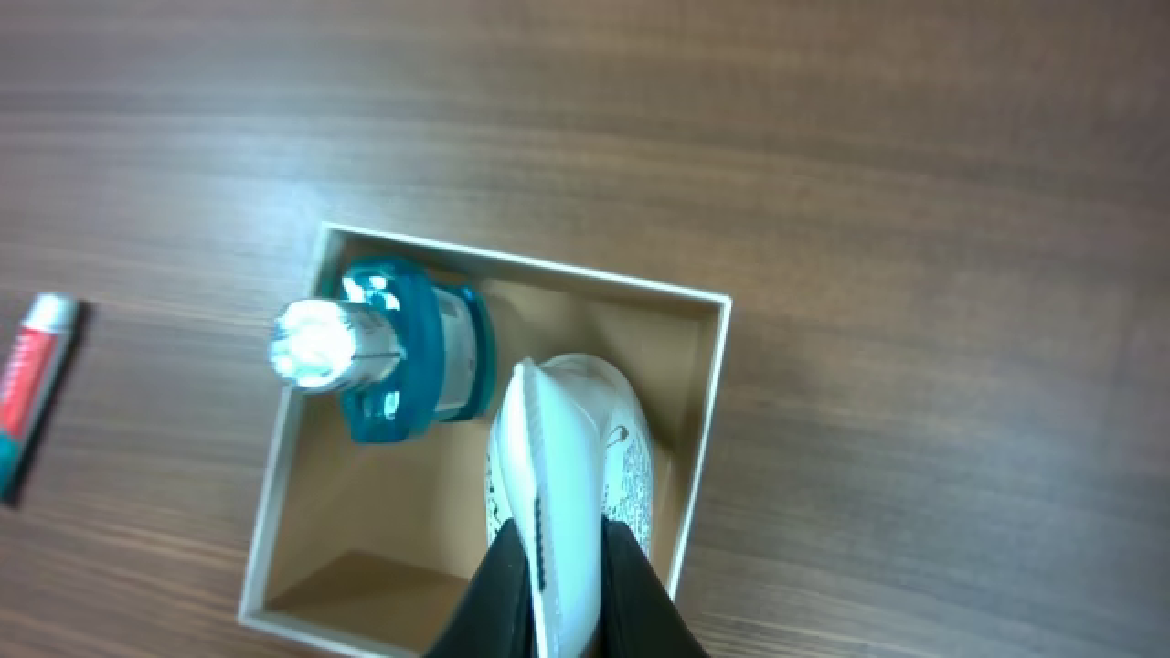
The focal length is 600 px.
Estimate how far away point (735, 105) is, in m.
0.359
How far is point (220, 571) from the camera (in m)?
0.371
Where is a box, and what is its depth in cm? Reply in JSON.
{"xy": [372, 518], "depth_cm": 36.2}
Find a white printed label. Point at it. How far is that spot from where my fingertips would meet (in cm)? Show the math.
Where the fingertips would meet: pixel (578, 545), depth: about 9.5 cm
White printed label: pixel (452, 307), depth: about 28.0 cm
Forward = object depth - fingertip depth = 28.0 - 9.5 = 18.5 cm
Right of the fingertips: about -6.0 cm
Down from the fingertips: about -4.4 cm
Total distance = sqrt(forward^2 + right^2 + down^2) = sqrt(18.5^2 + (-6.0)^2 + (-4.4)^2) = 19.9 cm
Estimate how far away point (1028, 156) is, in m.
0.340
